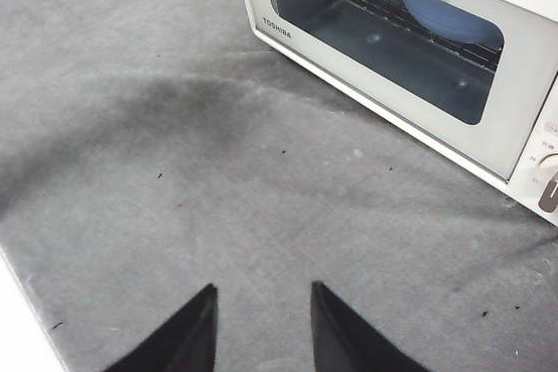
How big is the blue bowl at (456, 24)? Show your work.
Physical span ≈ 7.2 cm
Edges: (403, 1), (503, 45)
Apparent span = √((503 − 403)² + (45 − 1)²) = 109 px
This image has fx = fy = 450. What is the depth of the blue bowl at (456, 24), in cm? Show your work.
Depth = focal length × physical span / apparent span = 450 × 7.2 / 109 = 29.7 cm
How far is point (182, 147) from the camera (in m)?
0.46
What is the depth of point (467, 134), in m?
0.34
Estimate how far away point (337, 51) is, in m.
0.41
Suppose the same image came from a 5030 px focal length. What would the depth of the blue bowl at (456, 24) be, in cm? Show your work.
Depth = focal length × physical span / apparent span = 5030 × 7.2 / 109 = 332.3 cm
